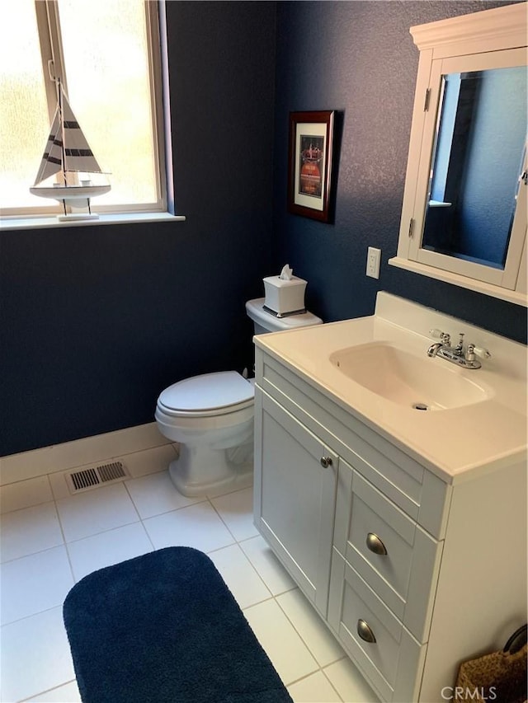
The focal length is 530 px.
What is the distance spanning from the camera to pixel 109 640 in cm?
169

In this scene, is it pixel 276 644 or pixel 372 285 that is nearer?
pixel 276 644

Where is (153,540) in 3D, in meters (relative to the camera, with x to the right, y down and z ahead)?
(-0.44, 0.75, 2.11)

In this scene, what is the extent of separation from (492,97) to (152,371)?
1835 mm

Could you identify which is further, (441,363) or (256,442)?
(256,442)

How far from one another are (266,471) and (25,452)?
1.22m

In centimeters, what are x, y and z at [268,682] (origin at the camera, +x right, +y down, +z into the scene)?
(1, 98, 157)

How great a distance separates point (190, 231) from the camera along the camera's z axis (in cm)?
247

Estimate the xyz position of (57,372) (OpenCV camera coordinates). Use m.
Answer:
(-0.93, 0.10, 2.39)

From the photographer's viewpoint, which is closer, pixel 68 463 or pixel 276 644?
pixel 276 644

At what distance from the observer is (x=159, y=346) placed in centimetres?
258

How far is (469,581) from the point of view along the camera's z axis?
124 cm

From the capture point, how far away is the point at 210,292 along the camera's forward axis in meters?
2.62

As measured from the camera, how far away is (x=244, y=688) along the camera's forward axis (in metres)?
1.55

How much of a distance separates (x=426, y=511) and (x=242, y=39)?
6.87 ft

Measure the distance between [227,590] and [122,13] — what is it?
2305mm

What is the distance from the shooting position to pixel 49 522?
7.23 feet

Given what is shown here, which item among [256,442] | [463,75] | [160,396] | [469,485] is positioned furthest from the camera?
[160,396]

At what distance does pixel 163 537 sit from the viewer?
212 cm

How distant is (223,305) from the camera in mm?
2676

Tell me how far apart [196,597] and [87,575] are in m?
0.42

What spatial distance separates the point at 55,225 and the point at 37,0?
0.84 m

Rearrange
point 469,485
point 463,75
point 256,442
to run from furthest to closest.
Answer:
point 256,442
point 463,75
point 469,485
